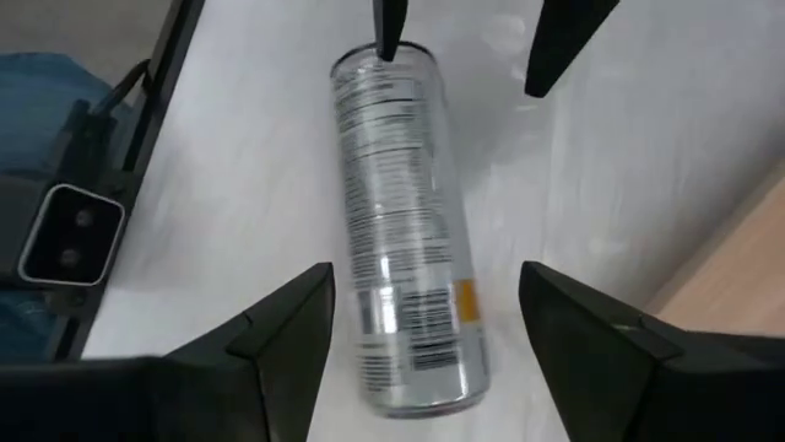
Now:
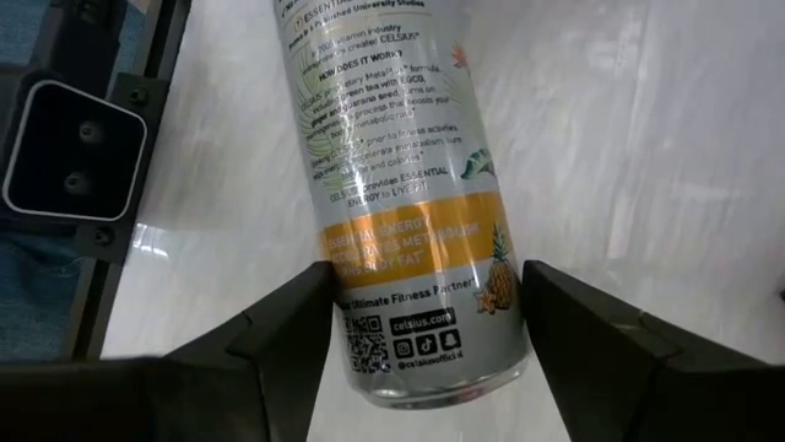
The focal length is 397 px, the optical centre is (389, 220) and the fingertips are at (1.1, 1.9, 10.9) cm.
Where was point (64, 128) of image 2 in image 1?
[66, 217]
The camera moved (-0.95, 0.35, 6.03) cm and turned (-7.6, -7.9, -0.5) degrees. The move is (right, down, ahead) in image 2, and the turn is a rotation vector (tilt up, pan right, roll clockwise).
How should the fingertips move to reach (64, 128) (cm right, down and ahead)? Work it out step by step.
Match in image 1: (66, 217)
Lens distortion: small
Without the rotation = (66, 217) rotated by (7.6, 7.9, 0.5) degrees = (146, 164)
Shift in x = 146 - 64 = 82 px
Pixels from centre = 146 - 389 = -243 px
Depth = (focal length * move right - pixels from centre * move ahead) / shift = (397 * (-0.95) - (-243) * 6.03) / 82 = (-377.15 - (-1465.29)) / 82 = 1088.14 / 82 = 13.3 cm
Right of the camera ≈ -11.1 cm
Down from the camera ≈ -3.1 cm
Offset = (right, down, depth) - fingertips = (-11.1, -3.1, 13.3) - (1.1, 1.9, 10.9) = (-12.2, -5.0, 2.4) cm
Between the fingers? no
